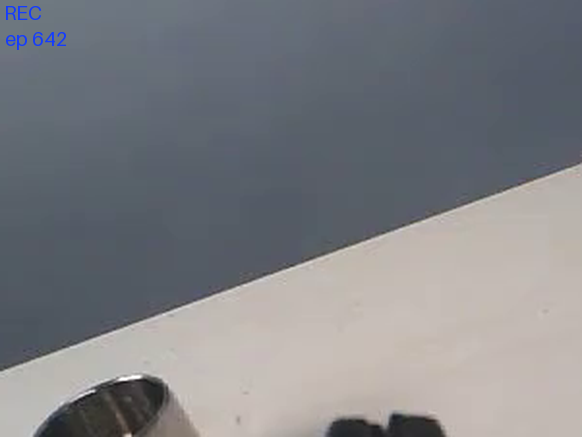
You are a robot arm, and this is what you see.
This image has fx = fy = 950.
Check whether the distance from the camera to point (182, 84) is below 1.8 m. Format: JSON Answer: {"answer": true}
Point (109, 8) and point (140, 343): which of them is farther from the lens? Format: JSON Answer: {"answer": "point (109, 8)"}
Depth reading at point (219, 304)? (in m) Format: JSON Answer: {"answer_m": 0.704}
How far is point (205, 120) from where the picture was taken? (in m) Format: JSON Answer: {"answer_m": 0.911}
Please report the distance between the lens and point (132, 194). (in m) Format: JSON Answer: {"answer_m": 0.926}
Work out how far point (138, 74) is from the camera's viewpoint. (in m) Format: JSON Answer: {"answer_m": 0.887}
